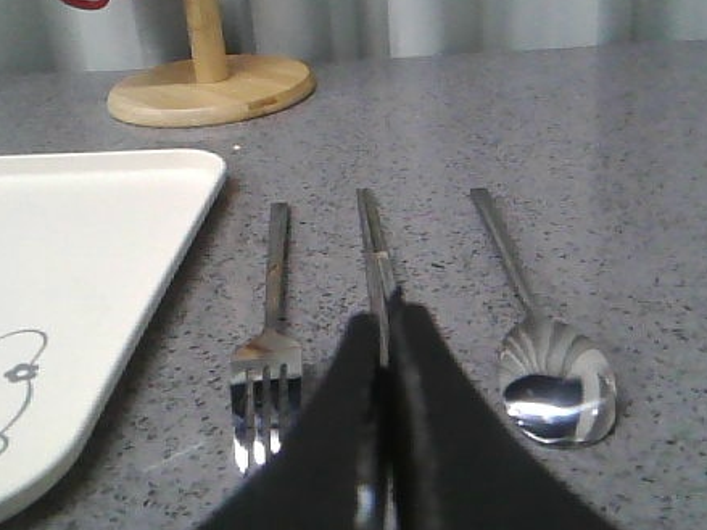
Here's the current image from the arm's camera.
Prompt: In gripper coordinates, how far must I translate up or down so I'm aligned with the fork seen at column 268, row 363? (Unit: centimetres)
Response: It's 8.3 cm down.

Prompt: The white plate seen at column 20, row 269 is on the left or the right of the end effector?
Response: The white plate seen at column 20, row 269? left.

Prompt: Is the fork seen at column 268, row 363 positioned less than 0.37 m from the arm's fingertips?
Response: Yep

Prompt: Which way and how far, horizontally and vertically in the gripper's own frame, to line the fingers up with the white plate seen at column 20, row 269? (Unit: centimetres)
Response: It's 16.2 cm left and 10.3 cm down.

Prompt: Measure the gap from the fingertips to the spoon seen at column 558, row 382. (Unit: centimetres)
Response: My estimate: 15.2 cm.

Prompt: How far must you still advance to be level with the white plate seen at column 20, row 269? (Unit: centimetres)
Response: Around 21.4 cm to go.

